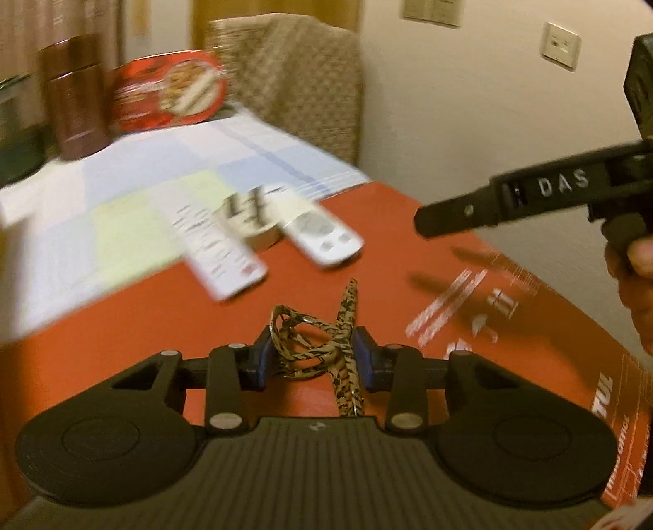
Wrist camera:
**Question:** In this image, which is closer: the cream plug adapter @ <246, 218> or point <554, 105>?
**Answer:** The cream plug adapter @ <246, 218>.

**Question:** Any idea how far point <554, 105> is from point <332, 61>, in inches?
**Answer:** 21.3 inches.

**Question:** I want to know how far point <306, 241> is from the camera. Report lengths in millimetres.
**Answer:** 227 millimetres.

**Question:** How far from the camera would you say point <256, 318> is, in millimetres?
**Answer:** 187 millimetres.

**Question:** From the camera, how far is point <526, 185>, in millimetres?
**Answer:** 100 millimetres.

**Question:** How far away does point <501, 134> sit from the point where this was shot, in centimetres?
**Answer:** 60.6 centimetres.

